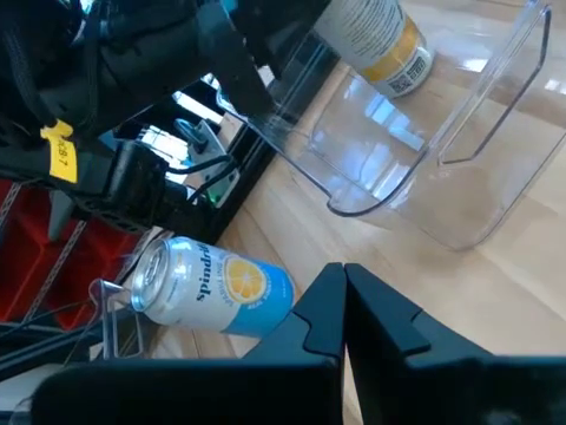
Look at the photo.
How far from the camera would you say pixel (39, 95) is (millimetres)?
236 millimetres

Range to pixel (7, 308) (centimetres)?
229.6 centimetres

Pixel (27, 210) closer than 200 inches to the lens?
Yes

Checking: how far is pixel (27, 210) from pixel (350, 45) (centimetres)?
236.9 centimetres

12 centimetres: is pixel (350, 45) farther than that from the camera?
Yes

